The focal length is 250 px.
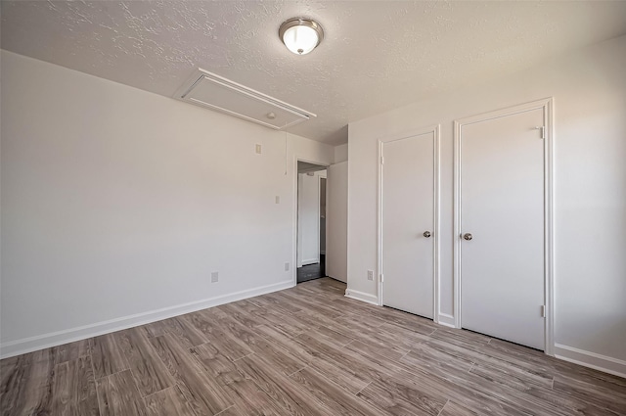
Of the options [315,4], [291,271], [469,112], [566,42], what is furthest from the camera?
[291,271]

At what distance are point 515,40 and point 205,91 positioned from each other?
2.84 meters

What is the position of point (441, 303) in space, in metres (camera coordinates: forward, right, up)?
(2.72, 1.43, -1.06)

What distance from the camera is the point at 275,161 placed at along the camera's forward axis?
3.94 m

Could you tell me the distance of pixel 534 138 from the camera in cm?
222

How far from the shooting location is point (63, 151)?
229 cm

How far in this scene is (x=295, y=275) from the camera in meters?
4.16

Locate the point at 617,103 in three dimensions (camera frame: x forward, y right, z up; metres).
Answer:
(1.89, 2.34, 0.80)

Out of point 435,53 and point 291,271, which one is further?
point 291,271

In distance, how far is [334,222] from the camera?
4602 mm

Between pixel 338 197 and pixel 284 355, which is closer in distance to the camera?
pixel 284 355

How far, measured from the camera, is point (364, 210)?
3.50 m

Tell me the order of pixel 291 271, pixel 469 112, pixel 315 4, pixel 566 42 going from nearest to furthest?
pixel 315 4 < pixel 566 42 < pixel 469 112 < pixel 291 271

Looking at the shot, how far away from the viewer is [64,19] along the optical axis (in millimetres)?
1723

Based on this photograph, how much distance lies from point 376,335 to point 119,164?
316 cm

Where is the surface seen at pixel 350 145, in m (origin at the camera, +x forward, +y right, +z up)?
(3.68, 0.56, 0.94)

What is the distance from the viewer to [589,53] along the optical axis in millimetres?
1993

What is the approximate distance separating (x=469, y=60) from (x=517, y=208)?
1.41m

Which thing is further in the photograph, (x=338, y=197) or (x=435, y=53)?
(x=338, y=197)

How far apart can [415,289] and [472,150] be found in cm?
168

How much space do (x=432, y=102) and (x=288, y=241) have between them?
283cm

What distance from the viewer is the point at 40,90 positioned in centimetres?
219

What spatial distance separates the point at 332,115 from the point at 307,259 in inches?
138
